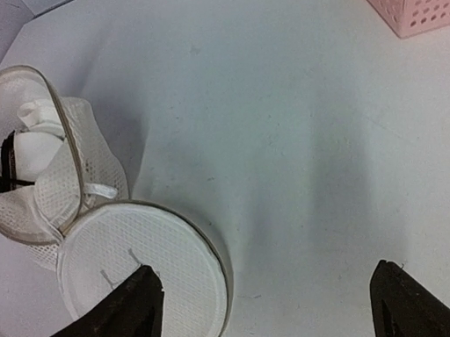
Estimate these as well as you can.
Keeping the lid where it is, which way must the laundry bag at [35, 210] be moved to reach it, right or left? right
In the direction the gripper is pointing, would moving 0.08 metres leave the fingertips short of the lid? yep
